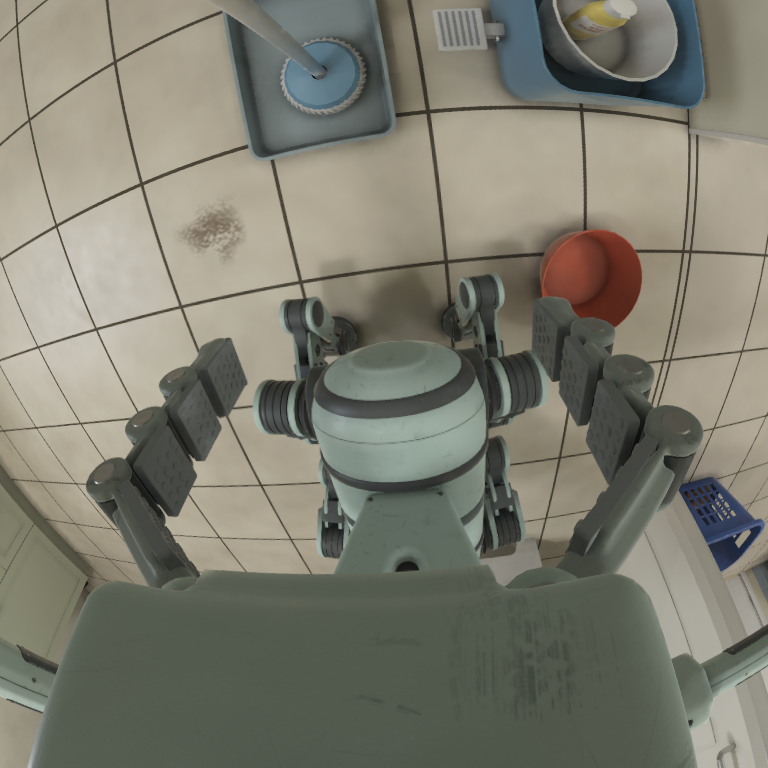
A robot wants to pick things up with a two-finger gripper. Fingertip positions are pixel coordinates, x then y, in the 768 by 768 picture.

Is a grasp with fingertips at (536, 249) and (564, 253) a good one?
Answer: Yes

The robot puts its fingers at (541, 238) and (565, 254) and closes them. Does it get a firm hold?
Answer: Yes

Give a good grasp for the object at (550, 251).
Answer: [[540, 268], [568, 234]]

